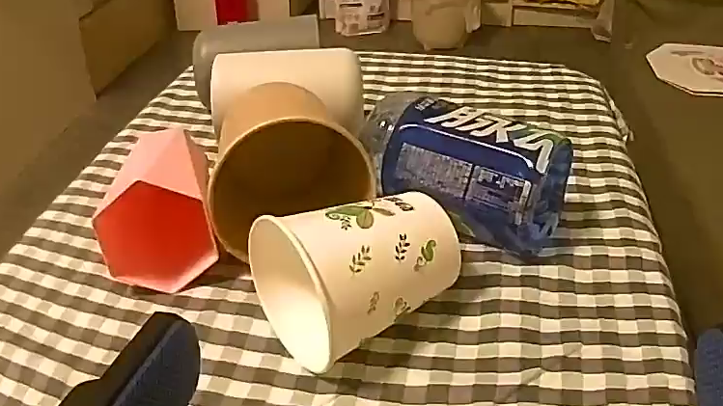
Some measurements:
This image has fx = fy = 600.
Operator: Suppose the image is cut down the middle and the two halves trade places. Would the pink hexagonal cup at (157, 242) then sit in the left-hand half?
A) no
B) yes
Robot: A
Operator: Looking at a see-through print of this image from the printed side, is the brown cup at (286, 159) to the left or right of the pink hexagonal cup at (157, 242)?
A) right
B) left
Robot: A
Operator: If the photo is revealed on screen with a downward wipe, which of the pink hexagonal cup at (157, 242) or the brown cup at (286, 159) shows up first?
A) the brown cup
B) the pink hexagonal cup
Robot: A
